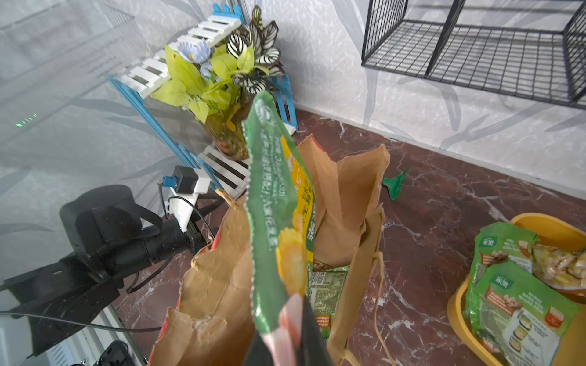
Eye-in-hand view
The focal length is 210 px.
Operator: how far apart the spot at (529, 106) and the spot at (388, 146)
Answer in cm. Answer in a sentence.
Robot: The 3D distance between the spot at (529, 106) and the spot at (388, 146) comes to 24.6 cm.
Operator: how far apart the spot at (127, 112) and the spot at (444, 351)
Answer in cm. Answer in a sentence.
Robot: The 3D distance between the spot at (127, 112) and the spot at (444, 351) comes to 75.6 cm.
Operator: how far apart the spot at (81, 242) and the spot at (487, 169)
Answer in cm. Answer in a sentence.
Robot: The 3D distance between the spot at (81, 242) and the spot at (487, 169) comes to 73.4 cm.
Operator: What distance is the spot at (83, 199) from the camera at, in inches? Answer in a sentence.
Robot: Looking through the camera, the spot at (83, 199) is about 9.9 in away.
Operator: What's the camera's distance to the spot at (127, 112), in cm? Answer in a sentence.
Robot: The z-distance from the camera to the spot at (127, 112) is 47.9 cm.
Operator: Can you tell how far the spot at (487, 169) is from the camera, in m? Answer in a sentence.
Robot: Measured from the camera, the spot at (487, 169) is 0.462 m away.
